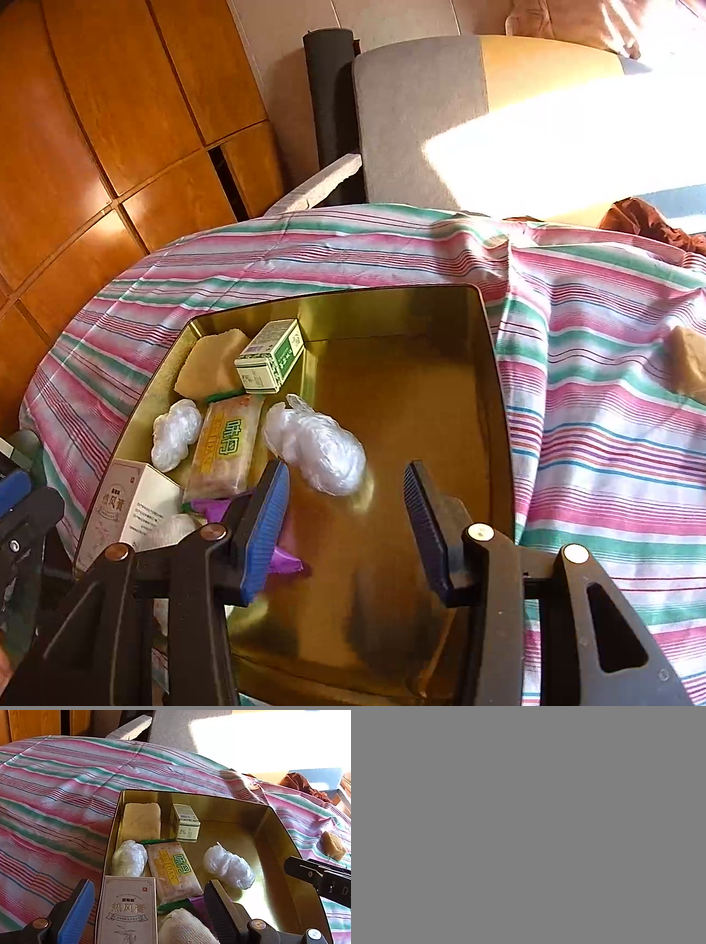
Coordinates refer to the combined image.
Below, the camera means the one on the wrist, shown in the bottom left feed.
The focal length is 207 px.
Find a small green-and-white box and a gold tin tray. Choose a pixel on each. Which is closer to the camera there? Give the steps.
Small green-and-white box: at (185, 822), depth: about 28.2 cm
Gold tin tray: at (278, 827), depth: about 31.1 cm
Depths: 28.2 < 31.1
Answer: small green-and-white box
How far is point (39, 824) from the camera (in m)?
0.312
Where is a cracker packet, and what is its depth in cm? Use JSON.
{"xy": [173, 871], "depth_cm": 24.8}
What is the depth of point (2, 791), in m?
0.368
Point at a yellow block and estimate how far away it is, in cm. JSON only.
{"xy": [141, 821], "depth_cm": 29.3}
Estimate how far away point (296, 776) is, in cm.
65.5
